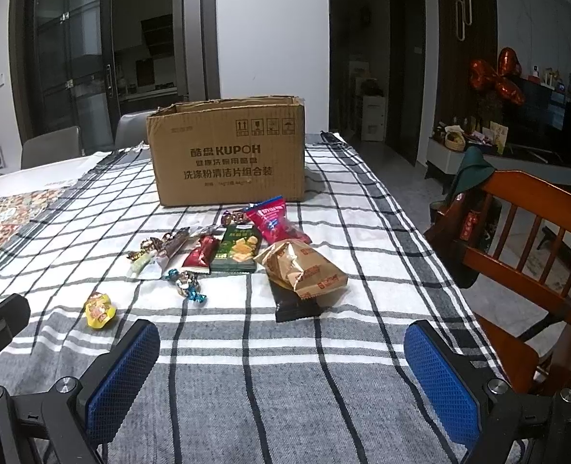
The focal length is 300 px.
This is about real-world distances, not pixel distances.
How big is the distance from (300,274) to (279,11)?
1.553 meters

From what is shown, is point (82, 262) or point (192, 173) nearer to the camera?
point (82, 262)

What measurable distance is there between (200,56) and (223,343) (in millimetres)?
1689

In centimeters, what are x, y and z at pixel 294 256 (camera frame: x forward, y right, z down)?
(26.4, 0.8, 2.2)

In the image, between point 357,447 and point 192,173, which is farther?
point 192,173

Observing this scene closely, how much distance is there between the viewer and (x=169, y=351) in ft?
0.754

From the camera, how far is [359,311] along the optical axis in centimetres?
26.9

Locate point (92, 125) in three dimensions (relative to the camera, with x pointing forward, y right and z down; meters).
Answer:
(1.603, -1.295, -0.720)

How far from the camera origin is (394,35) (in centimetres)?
275.9

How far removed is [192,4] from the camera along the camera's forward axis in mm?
1296

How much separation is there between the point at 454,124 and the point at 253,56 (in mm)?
1907

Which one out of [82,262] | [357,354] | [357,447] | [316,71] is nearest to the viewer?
[357,447]

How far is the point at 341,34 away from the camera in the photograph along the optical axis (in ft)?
10.537

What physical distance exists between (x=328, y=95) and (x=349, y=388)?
5.205ft

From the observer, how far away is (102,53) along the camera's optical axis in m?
1.344

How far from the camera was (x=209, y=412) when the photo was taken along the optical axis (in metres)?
0.183

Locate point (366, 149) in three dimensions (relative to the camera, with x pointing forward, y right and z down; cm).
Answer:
(329.4, 94.3, -95.6)

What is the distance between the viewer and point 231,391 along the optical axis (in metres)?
0.200

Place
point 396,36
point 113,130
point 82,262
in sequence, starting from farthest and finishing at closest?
point 396,36 → point 113,130 → point 82,262

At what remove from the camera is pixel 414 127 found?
275.1 centimetres

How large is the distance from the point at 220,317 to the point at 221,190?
0.234m

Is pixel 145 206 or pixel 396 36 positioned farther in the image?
pixel 396 36

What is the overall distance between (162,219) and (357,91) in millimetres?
3650
